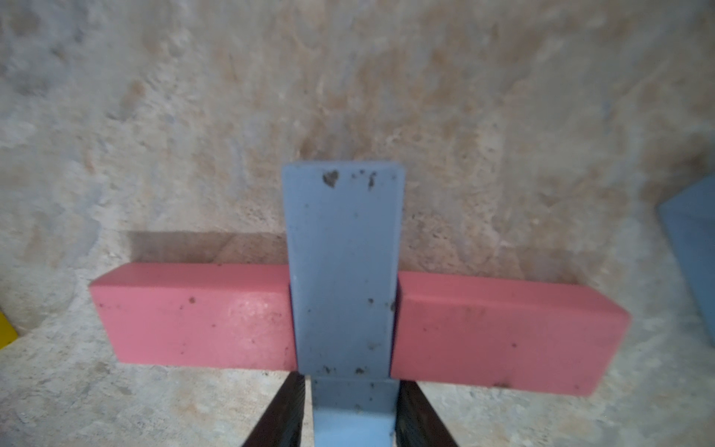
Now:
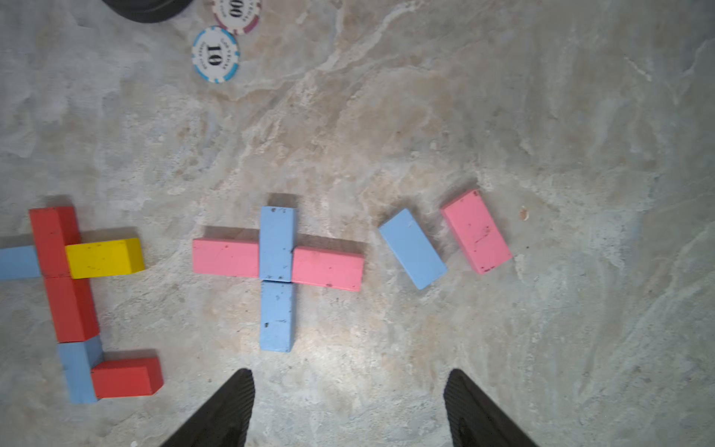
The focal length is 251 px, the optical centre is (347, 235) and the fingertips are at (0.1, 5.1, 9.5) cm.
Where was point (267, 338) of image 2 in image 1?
out of view
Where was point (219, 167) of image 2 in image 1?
[117, 35]
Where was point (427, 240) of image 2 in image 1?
out of view
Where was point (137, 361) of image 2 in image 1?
out of view
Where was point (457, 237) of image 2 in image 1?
out of view
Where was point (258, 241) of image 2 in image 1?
[284, 272]
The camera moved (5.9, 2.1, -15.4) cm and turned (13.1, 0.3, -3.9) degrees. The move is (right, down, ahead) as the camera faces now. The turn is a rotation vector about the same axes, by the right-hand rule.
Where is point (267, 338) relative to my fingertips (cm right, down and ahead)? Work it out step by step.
Match in image 1: out of view, so can't triangulate
Estimated depth: about 22.8 cm
Right of the camera: about -7.2 cm
Down from the camera: about 8.7 cm
Offset = (right, down, depth) - fingertips = (-7.2, 8.7, 22.8) - (0.1, 5.1, 9.5) = (-7.3, 3.6, 13.3) cm
Between the fingers? no
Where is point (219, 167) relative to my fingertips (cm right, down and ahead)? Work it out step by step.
Match in image 1: (117, 35)
Lens distortion: small
With the camera's turn undone = (117, 35) rotated by (-13.1, -0.3, 3.9) degrees = (157, 103)
Shift in y = 103 - 167 = -64 px
Pixels from centre = 103 - 235 = -132 px
Depth = (focal length * move down - pixels from centre * move ahead) / shift = (251 * 2.1 - (-132) * (-15.4)) / (-64) = (527.1 - 2032.8) / (-64) = -1505.7 / (-64) = 23.5 cm
Right of the camera: about -12.0 cm
Down from the camera: about -5.9 cm
Offset = (right, down, depth) - fingertips = (-12.0, -5.9, 23.5) - (0.1, 5.1, 9.5) = (-12.1, -11.0, 14.0) cm
Between the fingers? no
